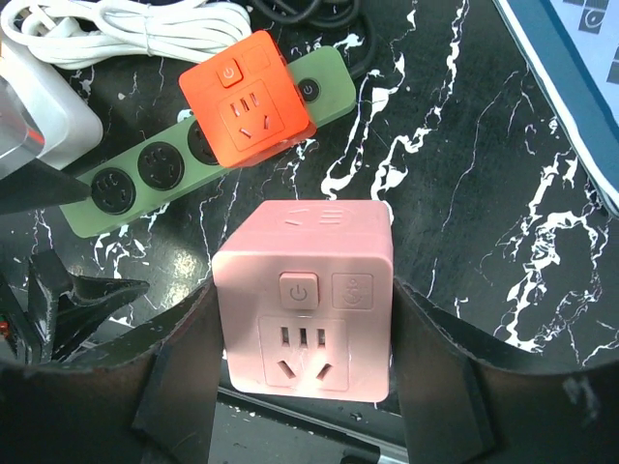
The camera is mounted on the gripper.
| the green power strip at (x=146, y=174) depth | 28.9 centimetres |
| depth of the red cube adapter at (x=247, y=96) | 21.4 centimetres |
| depth at the pink cube adapter at (x=305, y=301) | 12.1 centimetres |
| distance camera to the point at (x=14, y=202) | 24.9 centimetres |
